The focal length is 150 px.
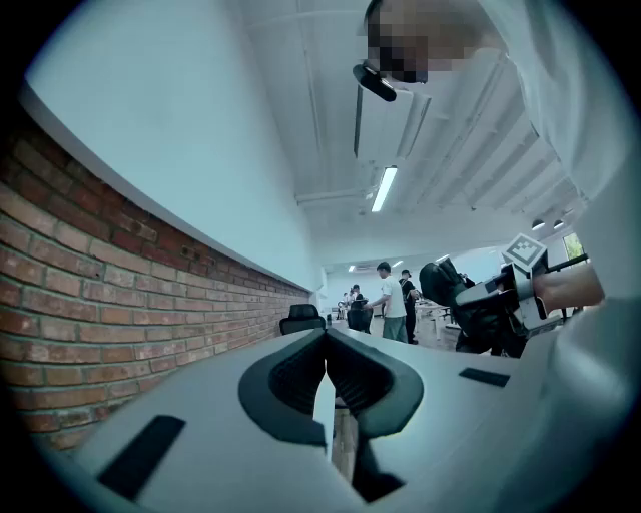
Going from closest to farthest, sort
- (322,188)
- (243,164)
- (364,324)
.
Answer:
1. (243,164)
2. (364,324)
3. (322,188)

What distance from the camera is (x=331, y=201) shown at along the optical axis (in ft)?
8.14

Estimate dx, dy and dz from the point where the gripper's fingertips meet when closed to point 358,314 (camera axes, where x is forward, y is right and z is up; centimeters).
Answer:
(214.9, 56.4, -86.5)

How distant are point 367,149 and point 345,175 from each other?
99.6 centimetres

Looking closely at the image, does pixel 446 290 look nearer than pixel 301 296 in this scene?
Yes

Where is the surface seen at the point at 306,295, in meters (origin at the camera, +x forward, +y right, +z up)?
(3.247, -0.324, -0.861)

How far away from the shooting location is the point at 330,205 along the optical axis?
3.14 metres

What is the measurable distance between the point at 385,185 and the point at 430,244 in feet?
8.98

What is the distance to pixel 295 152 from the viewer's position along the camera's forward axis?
1.85 meters

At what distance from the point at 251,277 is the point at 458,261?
6.13 m

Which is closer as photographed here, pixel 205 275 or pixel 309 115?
pixel 205 275

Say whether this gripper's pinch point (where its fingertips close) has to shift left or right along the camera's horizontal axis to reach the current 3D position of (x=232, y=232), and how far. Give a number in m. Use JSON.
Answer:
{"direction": "left", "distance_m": 0.475}

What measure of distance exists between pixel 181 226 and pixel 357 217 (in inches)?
142.00

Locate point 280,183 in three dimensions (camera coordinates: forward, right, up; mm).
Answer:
(1604, -467, 829)

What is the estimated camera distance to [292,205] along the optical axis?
211.9cm

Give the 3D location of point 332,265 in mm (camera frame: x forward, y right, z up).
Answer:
(3991, 273, -240)

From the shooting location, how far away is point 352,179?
260.9 centimetres

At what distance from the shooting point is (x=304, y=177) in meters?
2.34

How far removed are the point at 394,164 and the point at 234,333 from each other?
2490 millimetres

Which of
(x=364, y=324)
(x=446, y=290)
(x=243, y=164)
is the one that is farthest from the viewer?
(x=364, y=324)

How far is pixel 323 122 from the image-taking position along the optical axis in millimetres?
1571

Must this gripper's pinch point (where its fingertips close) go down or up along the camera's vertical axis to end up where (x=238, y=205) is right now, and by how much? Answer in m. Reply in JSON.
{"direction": "up", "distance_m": 0.342}

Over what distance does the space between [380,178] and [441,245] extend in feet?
10.43

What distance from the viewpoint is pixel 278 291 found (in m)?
1.67

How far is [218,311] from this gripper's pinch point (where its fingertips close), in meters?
0.86

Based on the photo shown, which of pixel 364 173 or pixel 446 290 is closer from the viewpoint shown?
pixel 446 290

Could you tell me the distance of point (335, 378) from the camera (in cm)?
9.2
